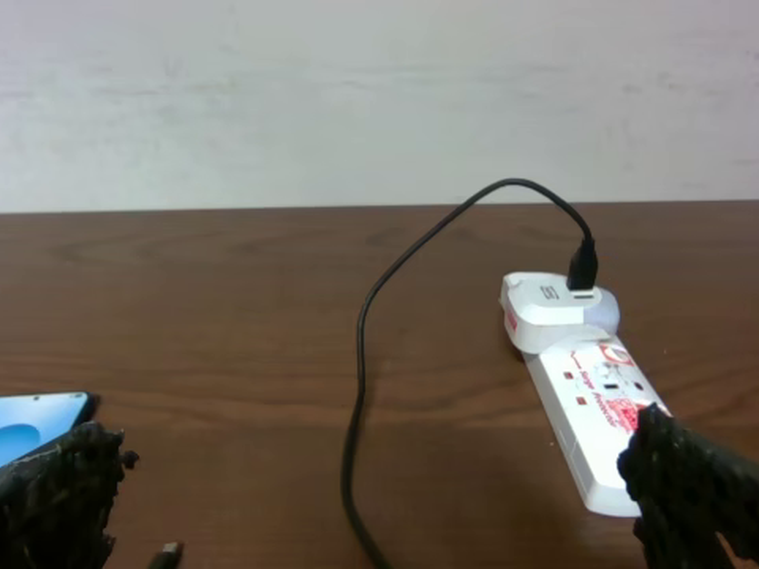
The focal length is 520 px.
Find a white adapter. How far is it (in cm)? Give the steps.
Pixel: (592, 384)
Endpoints: (545, 407), (635, 366)
Span in the image = √((635 - 545)² + (407 - 366)²) = 99 px
Actual span ≈ 6.1 cm
Depth = focal length × actual span / span in the image = 520 × 6.1 / 99 = 32.0 cm
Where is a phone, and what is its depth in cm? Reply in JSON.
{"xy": [15, 424], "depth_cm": 31.6}
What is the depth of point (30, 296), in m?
0.476
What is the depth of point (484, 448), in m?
0.302
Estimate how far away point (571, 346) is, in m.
0.330
